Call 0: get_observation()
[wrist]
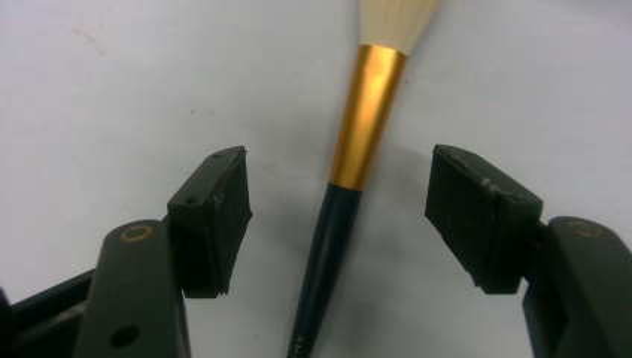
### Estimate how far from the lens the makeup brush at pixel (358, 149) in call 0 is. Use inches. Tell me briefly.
That's 4.3in.

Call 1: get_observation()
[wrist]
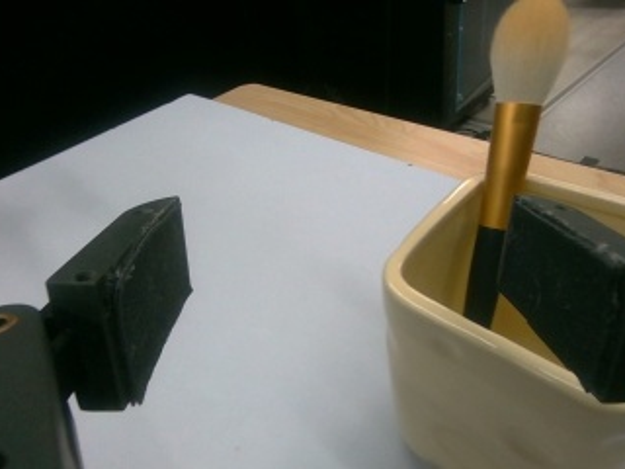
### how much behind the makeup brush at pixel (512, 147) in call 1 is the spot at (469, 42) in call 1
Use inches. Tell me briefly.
Roughly 56.0in.

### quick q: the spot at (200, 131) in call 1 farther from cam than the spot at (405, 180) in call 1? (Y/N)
Y.

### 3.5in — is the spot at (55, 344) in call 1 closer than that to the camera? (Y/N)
Y.

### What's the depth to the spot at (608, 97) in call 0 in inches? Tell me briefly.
Estimated at 4.2in.

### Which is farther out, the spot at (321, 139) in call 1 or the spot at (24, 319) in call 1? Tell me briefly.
The spot at (321, 139) in call 1 is further away.

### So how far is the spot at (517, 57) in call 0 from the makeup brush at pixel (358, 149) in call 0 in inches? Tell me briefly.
Looks like 2.4in.

